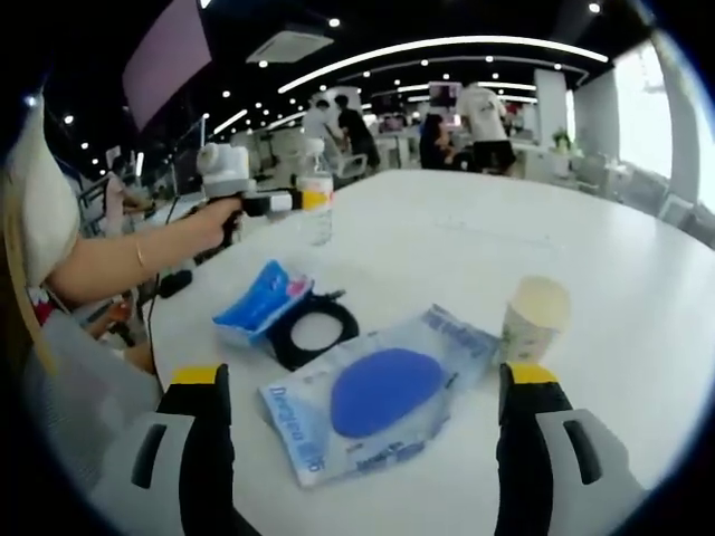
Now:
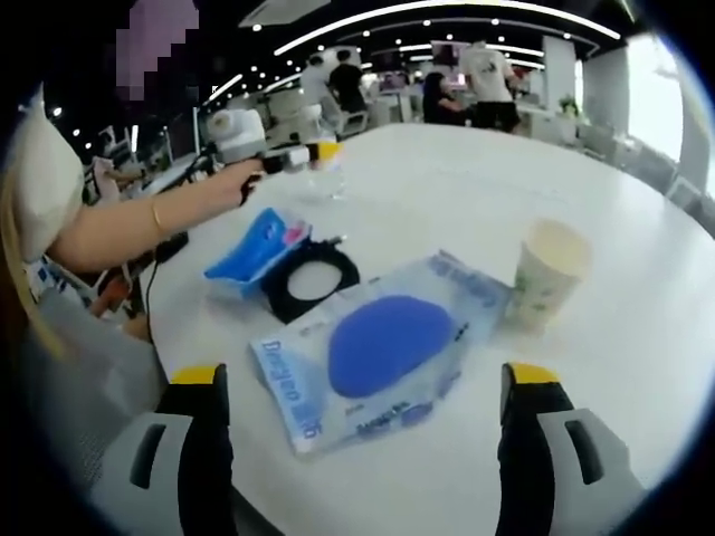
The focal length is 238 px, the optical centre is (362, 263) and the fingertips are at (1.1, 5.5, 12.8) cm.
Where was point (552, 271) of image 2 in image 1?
[533, 326]
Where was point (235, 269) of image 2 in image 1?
[243, 318]
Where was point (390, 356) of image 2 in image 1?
[386, 402]
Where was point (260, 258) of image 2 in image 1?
[266, 308]
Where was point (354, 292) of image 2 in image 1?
[354, 344]
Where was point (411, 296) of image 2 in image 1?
[406, 349]
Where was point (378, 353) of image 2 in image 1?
[375, 399]
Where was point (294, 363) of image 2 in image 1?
[299, 407]
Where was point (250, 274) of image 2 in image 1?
[257, 323]
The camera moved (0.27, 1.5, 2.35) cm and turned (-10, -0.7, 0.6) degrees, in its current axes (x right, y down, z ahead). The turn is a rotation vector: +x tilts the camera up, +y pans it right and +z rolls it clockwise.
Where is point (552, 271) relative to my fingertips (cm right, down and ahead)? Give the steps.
Match in image 1: (533, 326)
Lens distortion: too large to triangulate
Depth by eye ≈ 12.5 cm
Right of the camera ≈ 13.1 cm
Down from the camera ≈ 0.6 cm
From the fingertips = (right, down, depth) − fingertips = (13.1, 0.6, 12.5) − (1.1, 5.5, 12.8) = (12.0, -4.9, -0.3) cm
If I closed now, would that point be between the fingertips? no
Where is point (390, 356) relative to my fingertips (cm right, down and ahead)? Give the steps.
Match in image 1: (386, 402)
Lens distortion: too large to triangulate
Depth by eye ≈ 17.3 cm
Right of the camera ≈ 2.2 cm
Down from the camera ≈ 7.2 cm
From the fingertips = (right, down, depth) − fingertips = (2.2, 7.2, 17.3) − (1.1, 5.5, 12.8) = (1.1, 1.7, 4.5) cm
If I closed now, would that point be between the fingertips? no
